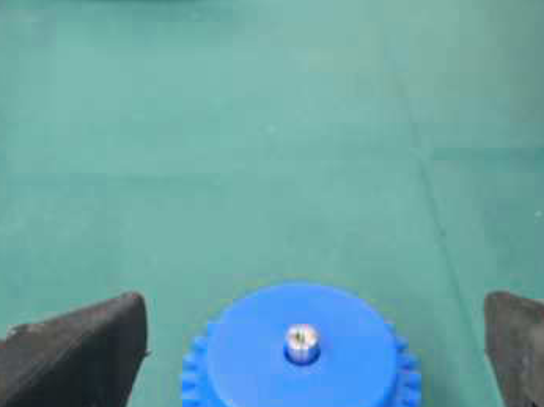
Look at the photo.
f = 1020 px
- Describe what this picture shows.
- A blue toothed gear with a metal shaft in its center sits on a green surface, with a dark gripper finger on either side.
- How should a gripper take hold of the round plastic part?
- By opposite sides of its rim
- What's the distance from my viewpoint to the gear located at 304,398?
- Roughly 33.2 cm.
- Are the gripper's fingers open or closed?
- Open
